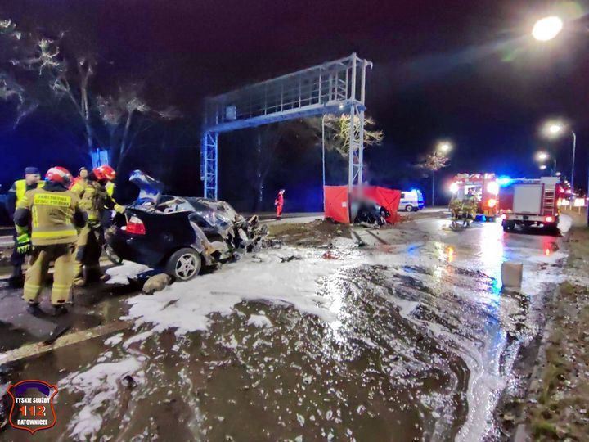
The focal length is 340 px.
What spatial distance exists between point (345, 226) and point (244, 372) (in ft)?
40.6

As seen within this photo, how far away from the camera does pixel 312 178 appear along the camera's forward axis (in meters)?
35.6

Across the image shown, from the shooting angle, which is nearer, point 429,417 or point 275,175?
point 429,417

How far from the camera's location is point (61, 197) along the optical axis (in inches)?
161

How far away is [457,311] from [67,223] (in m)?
5.25

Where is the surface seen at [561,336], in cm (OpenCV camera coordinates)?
(304, 132, 385)

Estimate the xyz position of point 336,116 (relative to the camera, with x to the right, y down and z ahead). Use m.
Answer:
(3.55, -8.79, 28.48)

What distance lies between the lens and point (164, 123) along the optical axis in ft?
79.4

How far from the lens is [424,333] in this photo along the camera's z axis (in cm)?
394

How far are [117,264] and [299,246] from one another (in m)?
4.75

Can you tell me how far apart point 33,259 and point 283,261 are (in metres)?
4.38

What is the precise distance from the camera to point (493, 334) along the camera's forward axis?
13.0ft

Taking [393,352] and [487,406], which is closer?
[487,406]

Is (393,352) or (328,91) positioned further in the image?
(328,91)

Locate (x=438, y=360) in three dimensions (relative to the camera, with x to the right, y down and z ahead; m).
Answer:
(1.42, 1.38, 3.34)

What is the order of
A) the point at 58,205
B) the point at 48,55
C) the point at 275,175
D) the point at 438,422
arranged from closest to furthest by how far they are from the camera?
the point at 438,422
the point at 58,205
the point at 48,55
the point at 275,175

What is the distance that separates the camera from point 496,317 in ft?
14.8

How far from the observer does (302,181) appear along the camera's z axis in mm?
35500

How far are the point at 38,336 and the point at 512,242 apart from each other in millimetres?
12875

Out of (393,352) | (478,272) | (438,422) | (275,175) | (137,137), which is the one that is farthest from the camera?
(275,175)

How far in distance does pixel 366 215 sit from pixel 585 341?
40.1 ft

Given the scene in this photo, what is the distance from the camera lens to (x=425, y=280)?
6246 mm

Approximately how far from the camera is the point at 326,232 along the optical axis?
1308cm
